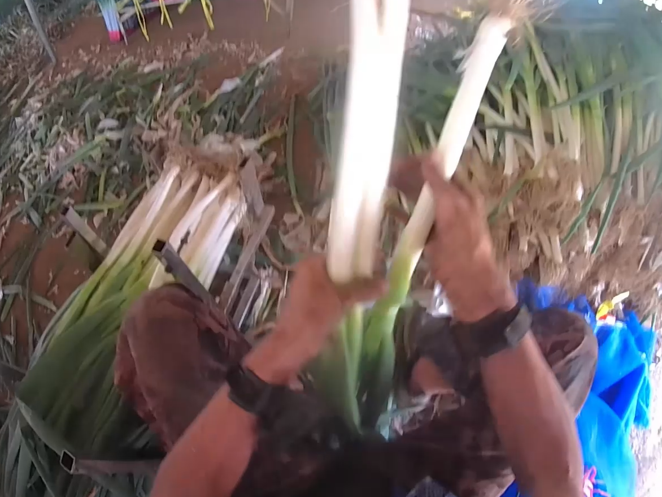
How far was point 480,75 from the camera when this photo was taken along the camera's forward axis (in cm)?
29.9

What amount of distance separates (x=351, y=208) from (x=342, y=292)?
7.9cm

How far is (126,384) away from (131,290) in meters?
0.236

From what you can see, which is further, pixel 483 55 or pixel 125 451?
pixel 125 451

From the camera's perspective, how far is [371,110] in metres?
0.285

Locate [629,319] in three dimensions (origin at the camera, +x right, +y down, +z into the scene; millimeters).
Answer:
(940, 222, 778)

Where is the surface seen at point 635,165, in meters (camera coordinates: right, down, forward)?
(0.778, -0.222, 0.616)

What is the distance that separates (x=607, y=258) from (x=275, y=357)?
35.24 inches

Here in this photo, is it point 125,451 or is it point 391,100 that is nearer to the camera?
point 391,100

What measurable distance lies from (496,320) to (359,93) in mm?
232

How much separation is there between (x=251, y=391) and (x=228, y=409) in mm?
30

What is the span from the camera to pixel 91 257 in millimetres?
671

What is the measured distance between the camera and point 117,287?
581mm

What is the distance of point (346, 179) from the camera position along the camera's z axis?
31.1cm

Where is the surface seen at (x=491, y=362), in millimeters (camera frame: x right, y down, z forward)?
(144, 103, 277)

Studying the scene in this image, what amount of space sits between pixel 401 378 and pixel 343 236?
561mm

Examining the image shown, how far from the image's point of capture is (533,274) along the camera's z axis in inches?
32.09

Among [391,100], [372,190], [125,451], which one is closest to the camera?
[391,100]

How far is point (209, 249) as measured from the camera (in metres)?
0.704

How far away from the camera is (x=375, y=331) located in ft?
1.431

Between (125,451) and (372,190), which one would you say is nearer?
(372,190)

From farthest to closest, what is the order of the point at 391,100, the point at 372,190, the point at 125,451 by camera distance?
the point at 125,451, the point at 372,190, the point at 391,100

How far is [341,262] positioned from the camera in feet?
1.128
